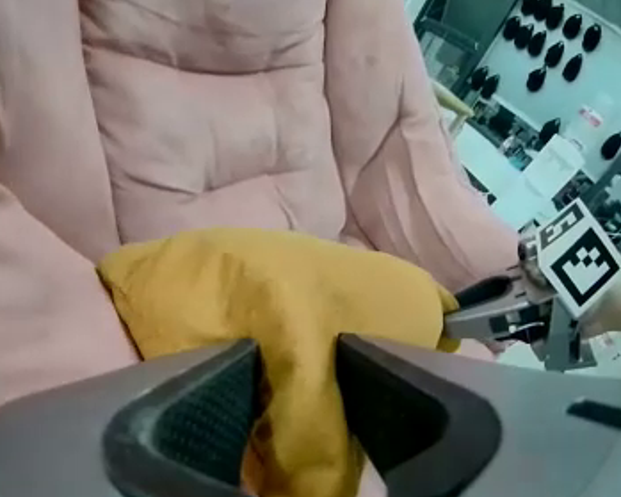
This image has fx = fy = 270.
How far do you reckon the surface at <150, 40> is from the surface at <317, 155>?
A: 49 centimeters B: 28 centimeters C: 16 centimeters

B

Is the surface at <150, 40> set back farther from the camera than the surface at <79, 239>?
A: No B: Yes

B

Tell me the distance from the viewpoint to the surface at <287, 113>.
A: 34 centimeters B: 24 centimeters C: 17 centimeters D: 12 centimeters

A

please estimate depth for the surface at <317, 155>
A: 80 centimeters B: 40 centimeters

B

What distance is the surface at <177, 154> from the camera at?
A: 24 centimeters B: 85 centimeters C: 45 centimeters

A

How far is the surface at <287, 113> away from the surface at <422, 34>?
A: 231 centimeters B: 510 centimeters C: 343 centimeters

C

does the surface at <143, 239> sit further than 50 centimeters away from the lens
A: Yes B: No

B

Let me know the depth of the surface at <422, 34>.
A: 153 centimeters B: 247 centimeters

B

